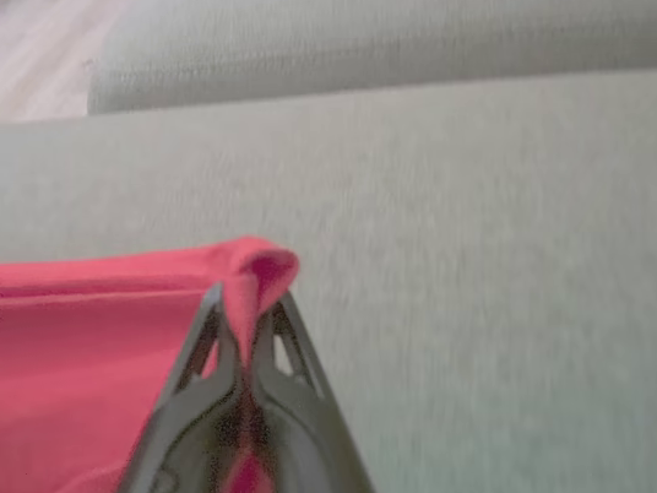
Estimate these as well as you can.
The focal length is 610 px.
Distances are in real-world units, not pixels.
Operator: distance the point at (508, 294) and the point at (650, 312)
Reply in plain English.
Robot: ~42 mm
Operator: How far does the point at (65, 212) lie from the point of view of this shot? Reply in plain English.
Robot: 283 mm from the camera.
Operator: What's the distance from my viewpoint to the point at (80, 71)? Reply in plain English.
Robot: That's 1326 mm.
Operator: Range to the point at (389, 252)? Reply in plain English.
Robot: About 233 mm.
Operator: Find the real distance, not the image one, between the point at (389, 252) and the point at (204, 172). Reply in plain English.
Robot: ~111 mm
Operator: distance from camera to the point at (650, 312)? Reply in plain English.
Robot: 203 mm.
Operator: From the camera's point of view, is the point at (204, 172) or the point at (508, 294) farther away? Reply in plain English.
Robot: The point at (204, 172), by depth.
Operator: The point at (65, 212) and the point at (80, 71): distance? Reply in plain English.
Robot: Straight line: 1197 mm.
